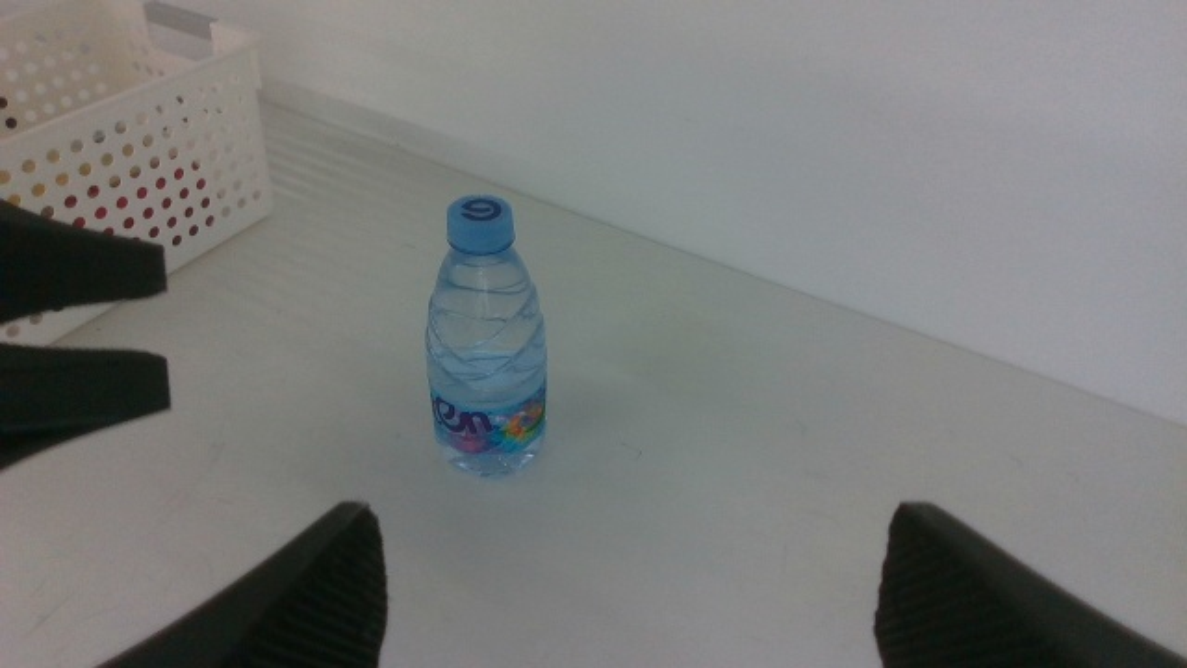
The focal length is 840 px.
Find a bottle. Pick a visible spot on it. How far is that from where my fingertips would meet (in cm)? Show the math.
Where the fingertips would meet: at (639, 557), depth ≈ 11.9 cm
Bottle: at (488, 344), depth ≈ 42.0 cm
Forward = object depth − fingertip depth = 42.0 − 11.9 = 30.1 cm
Right of the fingertips ≈ -5.9 cm
Down from the fingertips ≈ -2.6 cm
Distance = √(forward² + right² + down²) = √(30.1² + (-5.9)² + (-2.6)²) = 30.8 cm
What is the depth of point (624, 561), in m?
0.450
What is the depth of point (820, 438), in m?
0.521
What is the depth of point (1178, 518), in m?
0.479
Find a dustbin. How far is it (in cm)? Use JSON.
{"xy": [132, 112], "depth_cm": 54.2}
